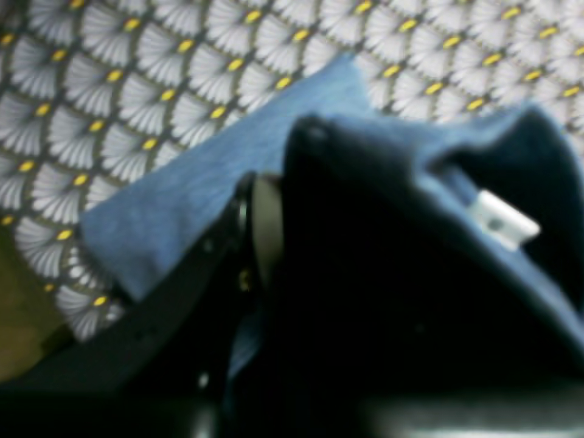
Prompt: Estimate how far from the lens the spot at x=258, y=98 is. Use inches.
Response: ~7.2 in

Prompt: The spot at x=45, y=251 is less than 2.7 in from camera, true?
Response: no

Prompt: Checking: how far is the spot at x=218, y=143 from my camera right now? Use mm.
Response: ~159 mm

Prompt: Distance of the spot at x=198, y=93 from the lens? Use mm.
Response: ~177 mm

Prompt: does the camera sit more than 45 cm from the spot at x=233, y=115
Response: no

